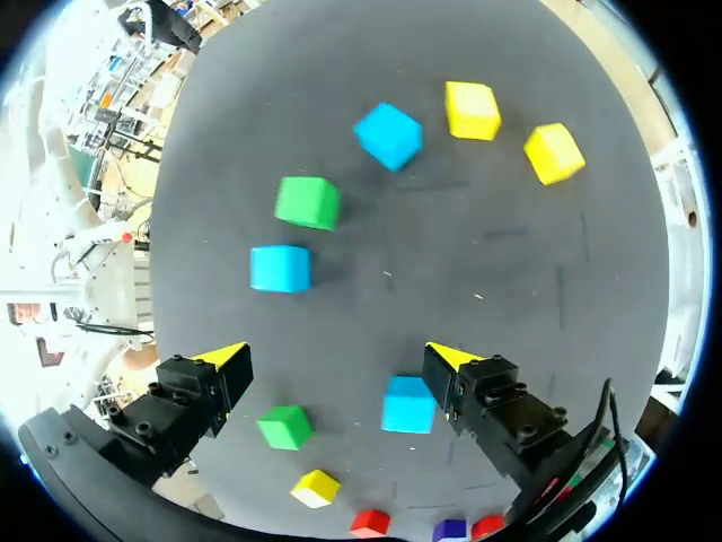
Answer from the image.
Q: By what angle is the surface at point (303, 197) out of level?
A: ~1 degree
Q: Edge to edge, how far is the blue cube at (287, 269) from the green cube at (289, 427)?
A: ~10 cm
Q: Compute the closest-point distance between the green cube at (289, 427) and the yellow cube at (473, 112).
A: ~24 cm
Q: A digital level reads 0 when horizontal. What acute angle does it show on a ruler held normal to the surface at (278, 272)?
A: ~87 degrees
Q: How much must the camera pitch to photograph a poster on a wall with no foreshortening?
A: ~75 degrees
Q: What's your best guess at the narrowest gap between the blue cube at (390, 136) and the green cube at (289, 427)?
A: ~20 cm
